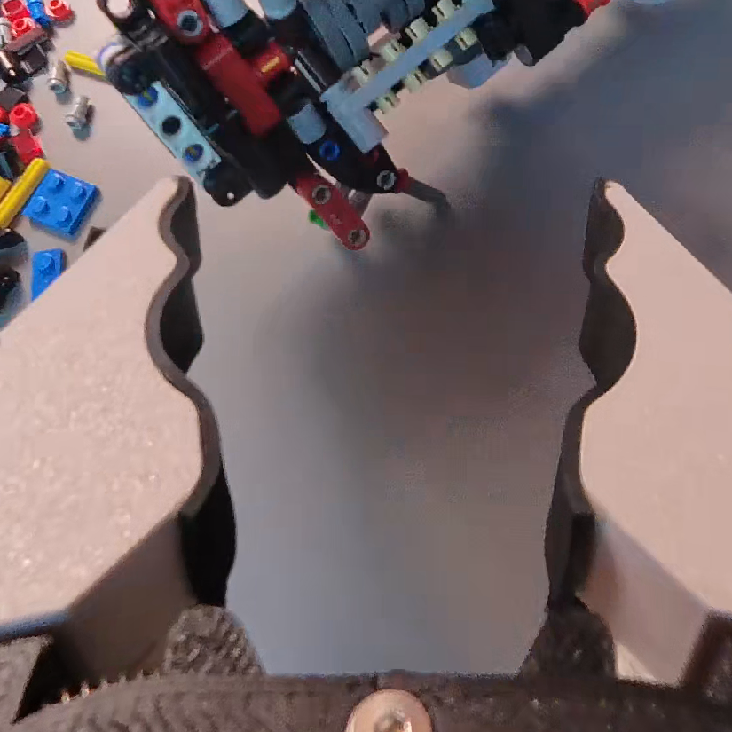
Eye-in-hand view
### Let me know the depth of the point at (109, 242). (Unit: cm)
Around 11.0 cm

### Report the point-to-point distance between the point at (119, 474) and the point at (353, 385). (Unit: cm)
Around 11.6 cm

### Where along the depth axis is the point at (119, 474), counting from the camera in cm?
Around 7.8 cm

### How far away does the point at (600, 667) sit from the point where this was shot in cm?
Around 6.1 cm

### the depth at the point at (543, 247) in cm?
Around 19.1 cm

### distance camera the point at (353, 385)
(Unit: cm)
Around 19.1 cm

